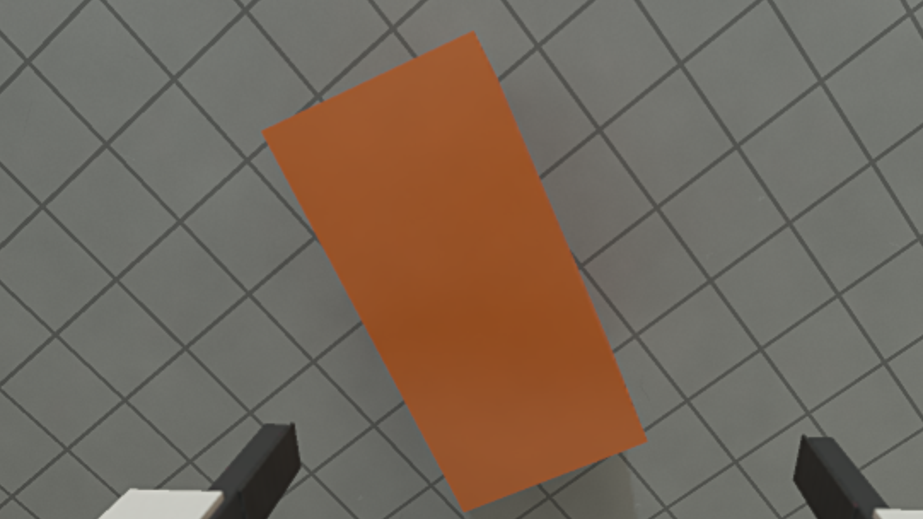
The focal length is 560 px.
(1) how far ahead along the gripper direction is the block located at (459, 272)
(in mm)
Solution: 14 mm
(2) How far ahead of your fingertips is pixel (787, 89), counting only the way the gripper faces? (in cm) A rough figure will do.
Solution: 9 cm
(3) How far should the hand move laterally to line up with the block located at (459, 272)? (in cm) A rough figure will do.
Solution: 2 cm left
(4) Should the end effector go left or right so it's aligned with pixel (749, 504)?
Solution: Right
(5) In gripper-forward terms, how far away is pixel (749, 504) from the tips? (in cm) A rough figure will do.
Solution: 8 cm
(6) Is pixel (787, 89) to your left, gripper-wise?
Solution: No
